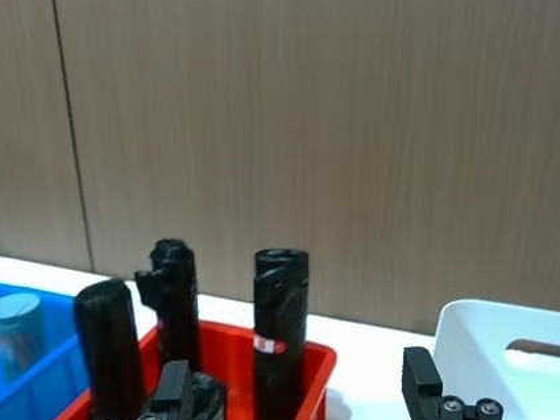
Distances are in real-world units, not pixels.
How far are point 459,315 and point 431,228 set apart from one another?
13.6cm

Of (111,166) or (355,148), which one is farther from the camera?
(111,166)

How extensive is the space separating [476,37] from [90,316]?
0.410 metres

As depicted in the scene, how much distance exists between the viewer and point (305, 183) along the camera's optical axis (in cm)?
59.6

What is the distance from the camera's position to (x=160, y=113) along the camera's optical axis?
2.062ft

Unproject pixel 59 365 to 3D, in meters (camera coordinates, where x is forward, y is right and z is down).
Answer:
(0.461, -0.195, 0.138)

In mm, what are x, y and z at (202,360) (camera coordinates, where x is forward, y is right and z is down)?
(493, -74, 143)

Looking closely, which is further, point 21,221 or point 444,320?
point 21,221

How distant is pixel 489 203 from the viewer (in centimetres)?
53.0

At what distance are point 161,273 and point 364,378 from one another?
242 mm

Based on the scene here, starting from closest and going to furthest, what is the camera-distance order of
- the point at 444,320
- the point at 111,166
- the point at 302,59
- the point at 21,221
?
the point at 444,320
the point at 302,59
the point at 111,166
the point at 21,221

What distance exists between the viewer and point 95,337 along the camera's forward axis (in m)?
0.362

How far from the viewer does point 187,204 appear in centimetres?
66.0

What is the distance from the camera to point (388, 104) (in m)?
0.531

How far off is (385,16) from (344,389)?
1.219 ft

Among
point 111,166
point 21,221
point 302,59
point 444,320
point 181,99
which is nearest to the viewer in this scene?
point 444,320

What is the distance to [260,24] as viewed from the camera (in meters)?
0.550

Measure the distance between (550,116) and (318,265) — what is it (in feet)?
0.977

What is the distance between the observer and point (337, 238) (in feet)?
1.992

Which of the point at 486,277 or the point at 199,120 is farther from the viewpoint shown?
the point at 199,120

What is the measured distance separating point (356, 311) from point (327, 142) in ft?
0.698

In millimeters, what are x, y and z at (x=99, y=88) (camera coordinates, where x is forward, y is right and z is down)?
(645, -224, -151)

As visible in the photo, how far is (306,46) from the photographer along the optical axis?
1.774ft
